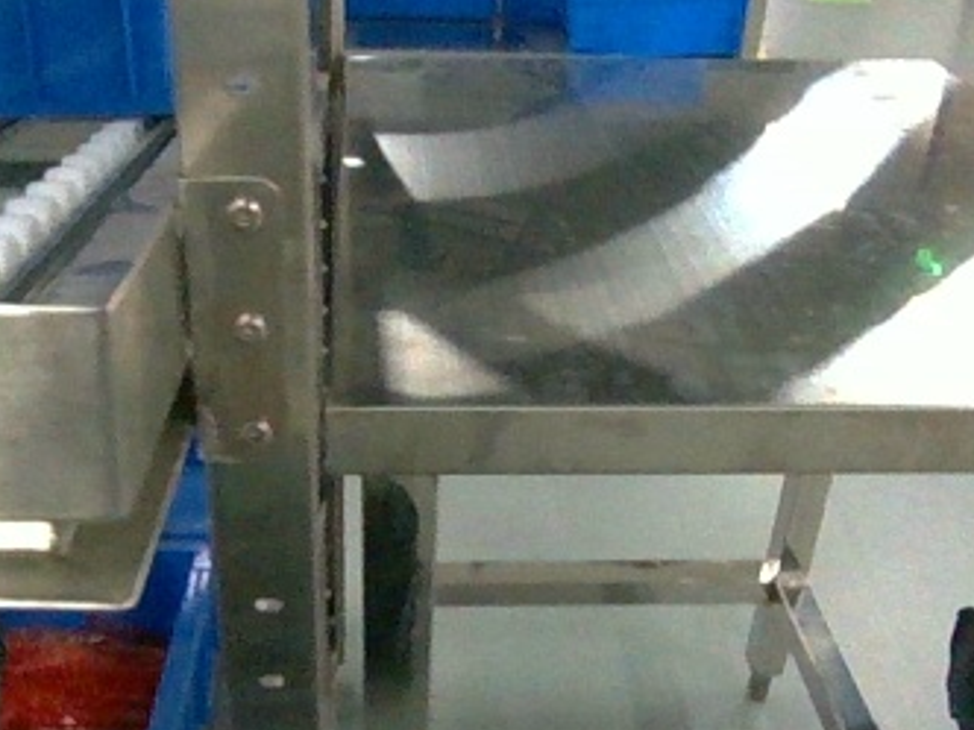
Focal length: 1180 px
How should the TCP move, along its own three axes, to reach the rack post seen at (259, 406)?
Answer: Left 5.8 centimeters, down 18.0 centimeters and forward 34.6 centimeters.
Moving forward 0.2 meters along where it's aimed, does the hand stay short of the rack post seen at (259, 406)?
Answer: Yes.
